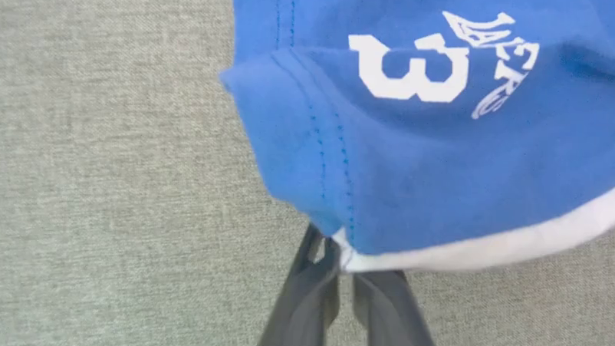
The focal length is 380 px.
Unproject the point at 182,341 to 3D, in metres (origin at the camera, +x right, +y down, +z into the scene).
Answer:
(-0.041, 0.056, 0.132)

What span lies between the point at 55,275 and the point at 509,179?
14.7 centimetres

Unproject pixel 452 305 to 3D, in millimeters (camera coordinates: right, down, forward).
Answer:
(53, 49, 135)

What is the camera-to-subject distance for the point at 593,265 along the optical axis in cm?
13.7

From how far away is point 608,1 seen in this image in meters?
0.12

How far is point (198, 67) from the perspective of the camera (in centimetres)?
13.3

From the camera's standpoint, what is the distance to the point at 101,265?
5.15 inches

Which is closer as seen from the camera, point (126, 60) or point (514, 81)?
point (514, 81)

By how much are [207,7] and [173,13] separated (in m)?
0.01

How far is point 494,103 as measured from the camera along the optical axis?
0.11 m

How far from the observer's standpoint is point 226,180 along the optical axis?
0.431ft

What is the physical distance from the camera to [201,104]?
13.2 centimetres

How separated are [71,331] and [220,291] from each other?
0.05 m

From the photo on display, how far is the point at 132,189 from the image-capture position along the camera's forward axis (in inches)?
5.16

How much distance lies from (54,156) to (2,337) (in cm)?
5.9

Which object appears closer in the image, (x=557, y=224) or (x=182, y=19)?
(x=557, y=224)

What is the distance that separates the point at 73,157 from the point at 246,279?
69mm

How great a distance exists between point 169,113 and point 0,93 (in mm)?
54

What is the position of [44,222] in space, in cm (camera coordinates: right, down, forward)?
(-8.4, 1.6, 13.1)

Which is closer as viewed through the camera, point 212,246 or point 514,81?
point 514,81

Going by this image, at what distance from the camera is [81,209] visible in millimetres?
131
